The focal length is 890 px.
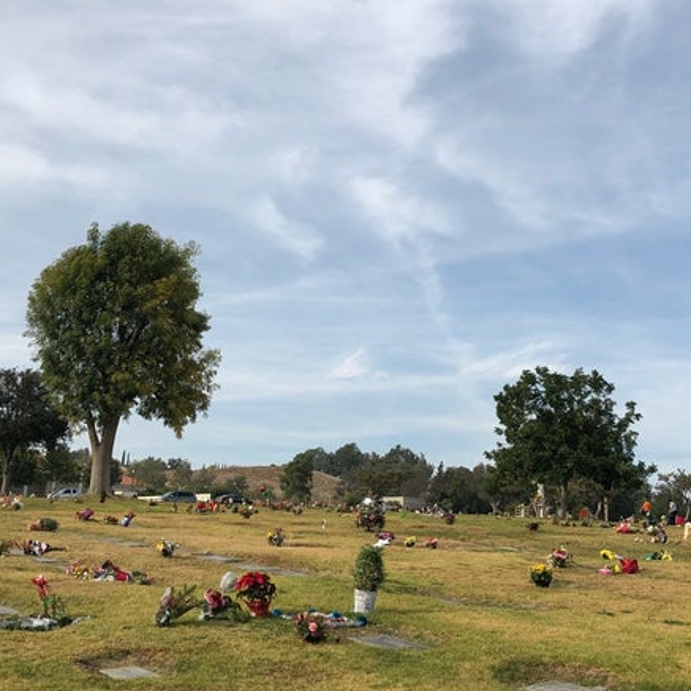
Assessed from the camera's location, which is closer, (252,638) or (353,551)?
(252,638)

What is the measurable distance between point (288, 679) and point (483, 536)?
23253mm

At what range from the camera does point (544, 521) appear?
44.2 m

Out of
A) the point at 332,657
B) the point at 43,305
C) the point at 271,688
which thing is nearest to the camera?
the point at 271,688

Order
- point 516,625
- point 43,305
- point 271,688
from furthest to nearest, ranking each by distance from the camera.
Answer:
point 43,305 → point 516,625 → point 271,688

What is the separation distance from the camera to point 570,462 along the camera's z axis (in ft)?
175

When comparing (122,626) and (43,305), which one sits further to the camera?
(43,305)

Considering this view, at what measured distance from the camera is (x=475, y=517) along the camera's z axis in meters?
43.2

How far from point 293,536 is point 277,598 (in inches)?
560

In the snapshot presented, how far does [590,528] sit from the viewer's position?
1534 inches

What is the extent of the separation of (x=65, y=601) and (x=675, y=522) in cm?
4260

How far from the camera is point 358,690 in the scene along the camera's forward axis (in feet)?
27.8

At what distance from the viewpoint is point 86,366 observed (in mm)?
48378

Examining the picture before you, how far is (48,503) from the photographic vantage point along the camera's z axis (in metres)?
40.7

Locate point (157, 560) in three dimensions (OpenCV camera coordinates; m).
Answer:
(-3.93, 4.48, 18.76)

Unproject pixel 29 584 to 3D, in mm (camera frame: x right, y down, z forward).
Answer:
(-4940, 3724, 14033)

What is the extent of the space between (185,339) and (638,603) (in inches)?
1510

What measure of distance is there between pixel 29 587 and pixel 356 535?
1721cm

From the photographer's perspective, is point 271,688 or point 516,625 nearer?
point 271,688

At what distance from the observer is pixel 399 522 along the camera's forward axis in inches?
1464

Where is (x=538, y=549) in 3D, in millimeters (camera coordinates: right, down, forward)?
(5700, 6020, 26696)

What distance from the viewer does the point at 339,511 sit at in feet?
149

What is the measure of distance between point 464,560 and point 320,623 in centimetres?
1209
